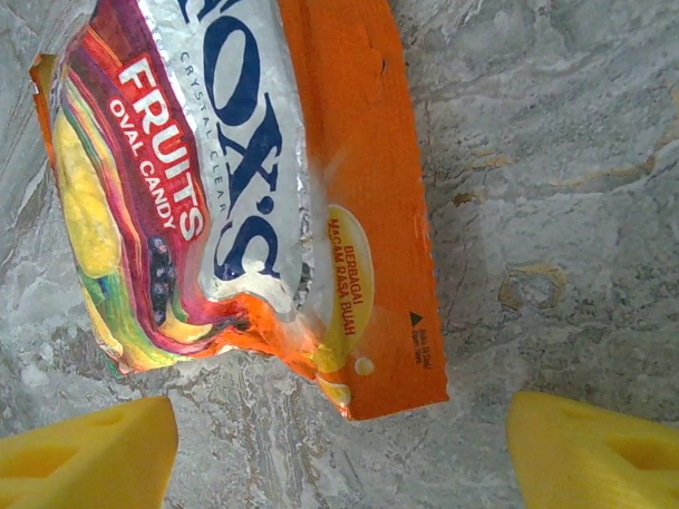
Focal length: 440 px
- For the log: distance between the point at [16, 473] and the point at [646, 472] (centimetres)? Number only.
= 9.5
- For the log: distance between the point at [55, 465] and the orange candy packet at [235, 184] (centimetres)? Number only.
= 6.0
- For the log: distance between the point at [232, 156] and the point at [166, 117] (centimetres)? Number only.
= 2.3
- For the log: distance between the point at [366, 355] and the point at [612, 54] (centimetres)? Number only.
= 7.5
